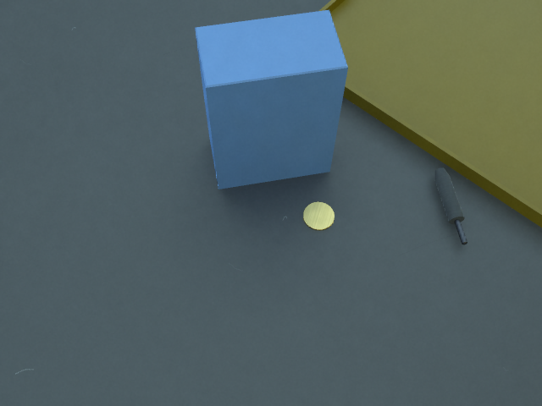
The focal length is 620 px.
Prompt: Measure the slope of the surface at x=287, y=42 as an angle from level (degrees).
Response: 0

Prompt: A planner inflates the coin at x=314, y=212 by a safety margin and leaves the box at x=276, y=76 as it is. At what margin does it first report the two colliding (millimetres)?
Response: 23

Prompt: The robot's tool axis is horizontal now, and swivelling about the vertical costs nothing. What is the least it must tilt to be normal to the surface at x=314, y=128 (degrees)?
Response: 0

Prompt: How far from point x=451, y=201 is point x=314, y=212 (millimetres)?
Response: 94

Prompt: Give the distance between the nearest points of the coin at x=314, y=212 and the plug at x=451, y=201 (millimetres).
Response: 76

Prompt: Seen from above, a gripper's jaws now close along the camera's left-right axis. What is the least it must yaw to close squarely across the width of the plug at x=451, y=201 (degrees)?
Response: 10

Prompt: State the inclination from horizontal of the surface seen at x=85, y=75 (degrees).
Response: 0

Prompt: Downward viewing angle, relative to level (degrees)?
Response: 61

